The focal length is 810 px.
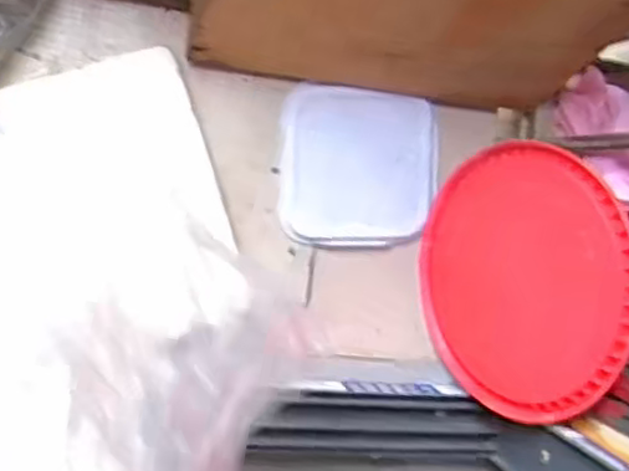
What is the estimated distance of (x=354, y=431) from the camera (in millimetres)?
977

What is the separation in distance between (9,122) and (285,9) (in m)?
0.332

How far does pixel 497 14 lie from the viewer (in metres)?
0.809

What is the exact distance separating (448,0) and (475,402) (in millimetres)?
468

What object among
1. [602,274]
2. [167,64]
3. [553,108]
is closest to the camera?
[602,274]

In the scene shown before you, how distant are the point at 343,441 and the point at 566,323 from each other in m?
0.302

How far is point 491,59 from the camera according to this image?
35.02 inches

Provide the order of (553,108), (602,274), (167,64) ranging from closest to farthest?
(602,274) → (167,64) → (553,108)

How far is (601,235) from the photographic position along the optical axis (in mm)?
803

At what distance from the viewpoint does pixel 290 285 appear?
1001mm

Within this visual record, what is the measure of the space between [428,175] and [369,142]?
0.084 metres

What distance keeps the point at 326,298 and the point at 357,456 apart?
0.634 feet

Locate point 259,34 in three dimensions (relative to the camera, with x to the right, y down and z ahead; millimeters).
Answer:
(-59, -217, 866)

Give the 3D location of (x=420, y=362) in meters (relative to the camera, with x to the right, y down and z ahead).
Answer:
(0.128, 0.153, 0.994)

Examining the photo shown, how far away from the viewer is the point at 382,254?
1.004 metres

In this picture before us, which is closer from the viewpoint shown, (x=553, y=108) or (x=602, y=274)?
(x=602, y=274)

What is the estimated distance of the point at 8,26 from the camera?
0.850m

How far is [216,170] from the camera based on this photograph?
3.149 feet

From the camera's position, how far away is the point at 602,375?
0.820 metres

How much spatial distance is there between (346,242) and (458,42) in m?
0.278

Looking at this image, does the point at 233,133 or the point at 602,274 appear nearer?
the point at 602,274

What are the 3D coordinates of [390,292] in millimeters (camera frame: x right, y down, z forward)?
(94, 70, 1005)
